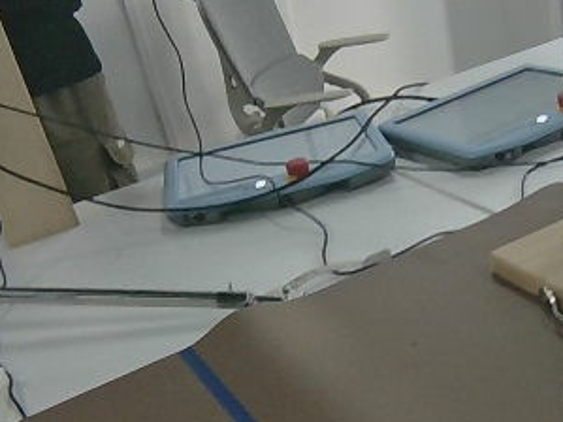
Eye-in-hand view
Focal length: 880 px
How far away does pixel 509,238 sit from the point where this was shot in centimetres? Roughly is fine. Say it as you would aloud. Sixty-five centimetres.
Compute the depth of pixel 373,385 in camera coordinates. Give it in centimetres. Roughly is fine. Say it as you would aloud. Fifty-three centimetres.
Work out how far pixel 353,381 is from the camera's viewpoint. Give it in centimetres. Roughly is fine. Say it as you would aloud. Fifty-four centimetres.
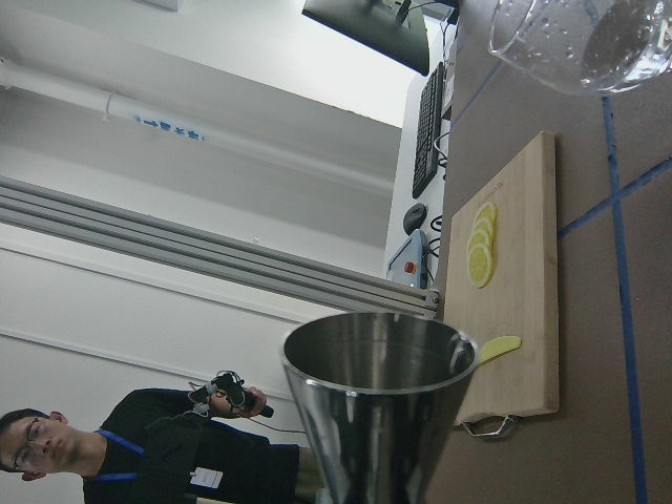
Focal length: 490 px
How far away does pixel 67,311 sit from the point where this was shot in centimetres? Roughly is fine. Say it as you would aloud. Two hundred forty-seven centimetres.
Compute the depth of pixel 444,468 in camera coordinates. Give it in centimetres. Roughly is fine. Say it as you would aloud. Sixty-five centimetres.
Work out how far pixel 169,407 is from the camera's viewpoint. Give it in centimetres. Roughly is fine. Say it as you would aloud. One hundred sixty-six centimetres.
